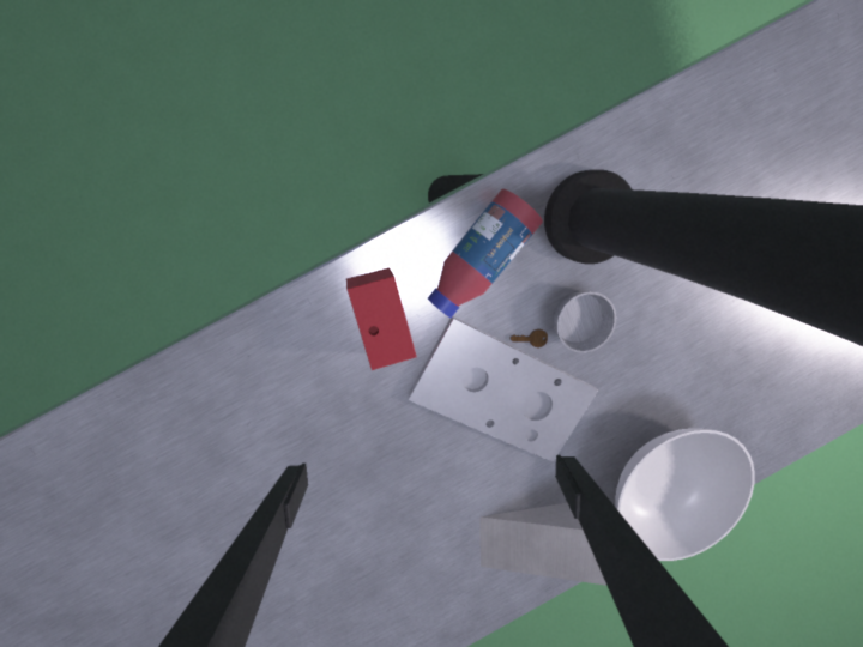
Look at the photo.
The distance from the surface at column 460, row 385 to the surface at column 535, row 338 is 9 cm.
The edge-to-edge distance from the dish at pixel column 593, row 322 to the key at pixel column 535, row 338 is 1 cm.
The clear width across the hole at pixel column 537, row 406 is 3 cm.
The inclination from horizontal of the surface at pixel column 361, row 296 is 0 degrees.
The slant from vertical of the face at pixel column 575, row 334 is 89 degrees.
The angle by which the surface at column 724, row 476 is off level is 50 degrees.
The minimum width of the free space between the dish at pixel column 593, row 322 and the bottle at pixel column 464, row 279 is 8 cm.
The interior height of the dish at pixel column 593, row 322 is 2 cm.
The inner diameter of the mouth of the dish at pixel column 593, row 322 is 6 cm.
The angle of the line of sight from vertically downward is 19 degrees.
